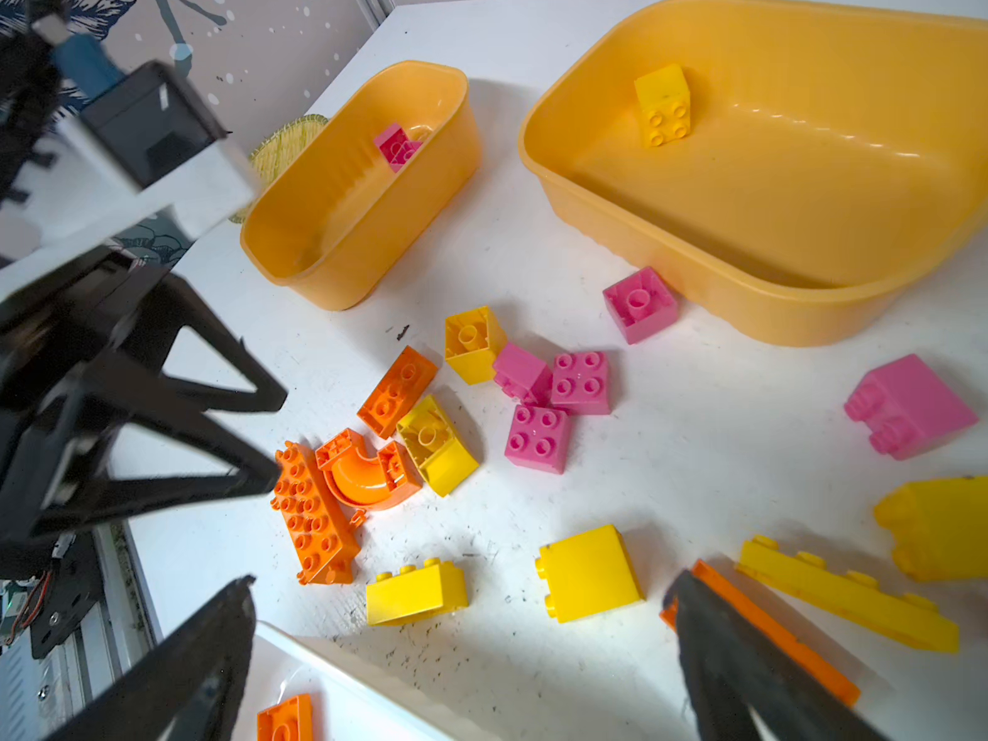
Q1. Suppose the yellow block at (905, 619) stays put and the yellow brick at (587, 572) gets nudged toward it. Seen from the camera, does the yellow brick at (587, 572) slide left or right?
A1. right

Q2. If you walked around to the far side and faced the camera, would the yellow brick at (587, 572) be on your right or left relative to the yellow block at (905, 619)?
A2. right

